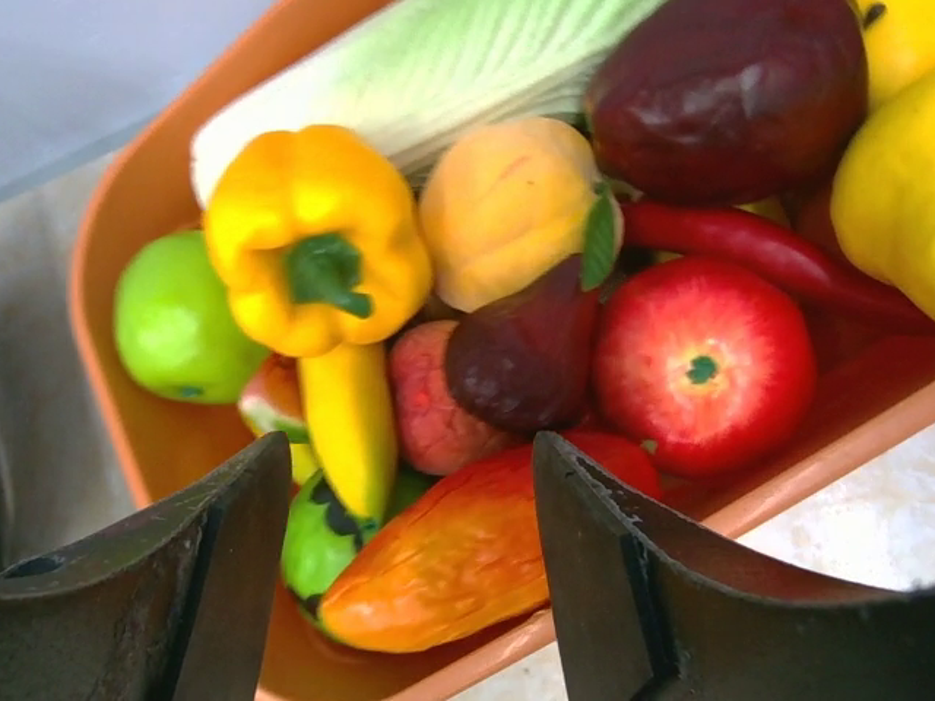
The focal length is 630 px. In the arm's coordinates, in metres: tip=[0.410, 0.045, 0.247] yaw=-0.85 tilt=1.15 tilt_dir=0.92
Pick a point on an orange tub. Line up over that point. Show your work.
Orange tub: at (912, 393)
Going straight down, the gripper lands at: (483, 459)
Offset right in the picture: about 0.117 m
Offset up in the picture: about 0.015 m
Picture right, in the arm's axes = (cos(yaw), sin(yaw)) = (cos(-0.85), sin(-0.85)) = (0.660, -0.751)
Picture up, in the arm's axes = (-sin(yaw), cos(yaw)) = (0.751, 0.660)
Move = offset right * picture right + offset up * picture up = 0.117 * (0.660, -0.751) + 0.015 * (0.751, 0.660) = (0.088, -0.078) m
Goal = tip + move = (0.410, 0.045) + (0.088, -0.078) = (0.498, -0.033) m
Distance to move = sqrt(0.088^2 + (-0.078)^2) = 0.118 m
Lined up already (within 0.02 m)? 0.118 >= 0.02, so no
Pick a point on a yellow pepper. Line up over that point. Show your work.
Yellow pepper: at (317, 254)
Going straight down, the gripper lands at: (483, 459)
Offset right in the picture: about -0.047 m
Offset up in the picture: about 0.065 m
Picture right, in the arm's axes = (cos(yaw), sin(yaw)) = (cos(-0.85), sin(-0.85)) = (0.660, -0.751)
Picture up, in the arm's axes = (-sin(yaw), cos(yaw)) = (0.751, 0.660)
Move = offset right * picture right + offset up * picture up = -0.047 * (0.660, -0.751) + 0.065 * (0.751, 0.660) = (0.018, 0.078) m
Goal = tip + move = (0.410, 0.045) + (0.018, 0.078) = (0.428, 0.123) m
Distance to move = sqrt(0.018^2 + 0.078^2) = 0.080 m
Lined up already (within 0.02 m)? 0.080 >= 0.02, so no
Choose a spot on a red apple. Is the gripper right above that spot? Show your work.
Red apple: at (704, 358)
Going straight down, the gripper lands at: (483, 459)
Offset right in the picture: about 0.068 m
Offset up in the picture: about 0.030 m
Picture right, in the arm's axes = (cos(yaw), sin(yaw)) = (cos(-0.85), sin(-0.85)) = (0.660, -0.751)
Picture up, in the arm's axes = (-sin(yaw), cos(yaw)) = (0.751, 0.660)
Move = offset right * picture right + offset up * picture up = 0.068 * (0.660, -0.751) + 0.030 * (0.751, 0.660) = (0.067, -0.031) m
Goal = tip + move = (0.410, 0.045) + (0.067, -0.031) = (0.477, 0.014) m
Distance to move = sqrt(0.067^2 + (-0.031)^2) = 0.074 m
Lined up (within 0.02 m)? 0.074 >= 0.02, so no
